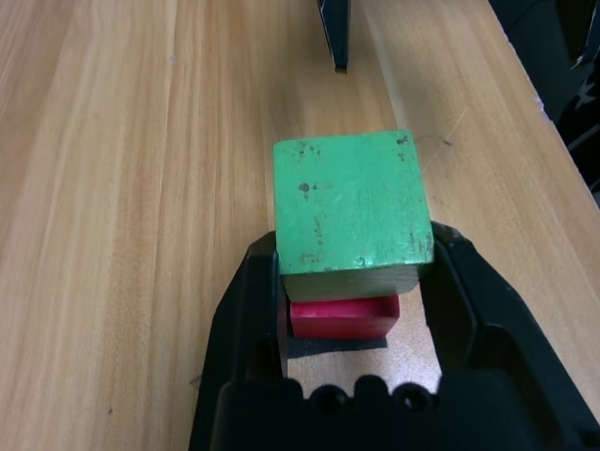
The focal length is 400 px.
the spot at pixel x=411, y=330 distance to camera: 182 mm.
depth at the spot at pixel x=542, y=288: 188 mm.
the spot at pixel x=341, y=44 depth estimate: 145 mm.
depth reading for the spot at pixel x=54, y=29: 277 mm.
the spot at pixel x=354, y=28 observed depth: 276 mm.
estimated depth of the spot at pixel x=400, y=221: 108 mm.
